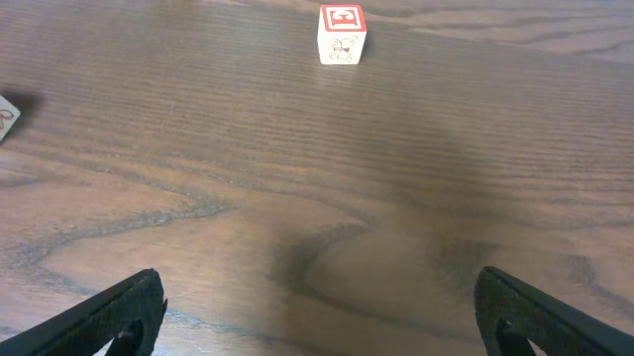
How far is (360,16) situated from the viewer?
0.753ft

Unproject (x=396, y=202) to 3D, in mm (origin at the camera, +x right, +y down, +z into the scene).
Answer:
(51, 16, 200)

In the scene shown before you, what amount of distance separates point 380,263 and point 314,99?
12.2 cm

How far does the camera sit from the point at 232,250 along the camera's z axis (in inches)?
7.06

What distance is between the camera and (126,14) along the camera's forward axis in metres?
0.256

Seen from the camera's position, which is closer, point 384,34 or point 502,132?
point 502,132

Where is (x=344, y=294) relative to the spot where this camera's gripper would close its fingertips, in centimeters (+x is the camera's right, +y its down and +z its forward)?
(1.6, 2.9, 7.9)

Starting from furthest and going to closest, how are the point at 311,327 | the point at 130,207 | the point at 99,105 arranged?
the point at 99,105
the point at 130,207
the point at 311,327

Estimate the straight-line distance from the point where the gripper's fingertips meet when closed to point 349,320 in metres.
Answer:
0.085

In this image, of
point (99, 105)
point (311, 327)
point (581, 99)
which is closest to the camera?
point (311, 327)

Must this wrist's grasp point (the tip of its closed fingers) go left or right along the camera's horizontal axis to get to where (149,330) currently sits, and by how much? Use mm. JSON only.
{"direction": "left", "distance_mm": 46}

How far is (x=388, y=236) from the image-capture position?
190 millimetres

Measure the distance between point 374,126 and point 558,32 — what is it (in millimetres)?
211

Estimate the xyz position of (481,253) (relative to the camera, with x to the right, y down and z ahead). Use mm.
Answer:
(99, 46, 189)

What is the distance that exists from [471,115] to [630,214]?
0.118 metres

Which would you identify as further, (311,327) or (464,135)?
(464,135)

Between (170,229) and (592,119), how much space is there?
310 mm

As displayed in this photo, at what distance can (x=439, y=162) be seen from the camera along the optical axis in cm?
21.5

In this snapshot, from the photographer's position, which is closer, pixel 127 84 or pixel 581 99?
pixel 127 84

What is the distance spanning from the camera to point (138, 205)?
0.187 meters

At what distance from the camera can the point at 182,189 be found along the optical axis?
0.193 meters

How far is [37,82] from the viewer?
0.220 metres

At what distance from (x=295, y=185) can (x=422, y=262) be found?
0.087 m

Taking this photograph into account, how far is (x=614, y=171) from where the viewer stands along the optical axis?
223 mm

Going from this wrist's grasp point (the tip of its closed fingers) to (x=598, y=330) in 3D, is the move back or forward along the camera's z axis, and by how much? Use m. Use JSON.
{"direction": "back", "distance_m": 0.034}

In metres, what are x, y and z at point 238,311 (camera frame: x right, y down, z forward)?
(-0.039, 0.070, 0.165)

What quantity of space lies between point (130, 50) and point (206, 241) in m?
0.163
